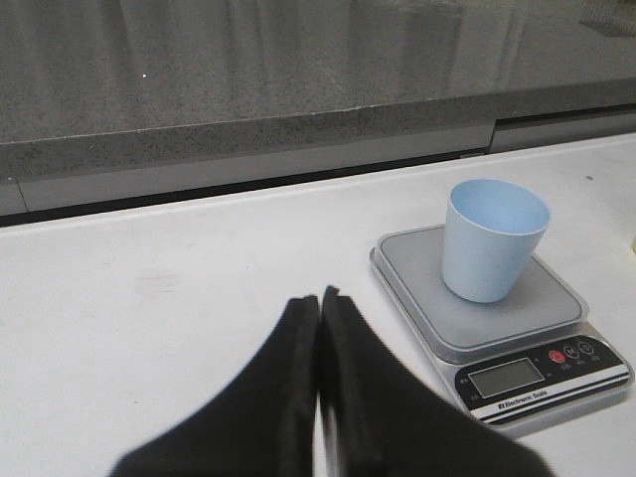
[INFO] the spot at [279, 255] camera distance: 0.503 m
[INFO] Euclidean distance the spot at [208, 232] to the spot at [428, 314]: 0.257 m
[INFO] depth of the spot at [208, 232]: 0.531 m
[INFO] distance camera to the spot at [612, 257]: 0.514 m
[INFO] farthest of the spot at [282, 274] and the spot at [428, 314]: the spot at [282, 274]
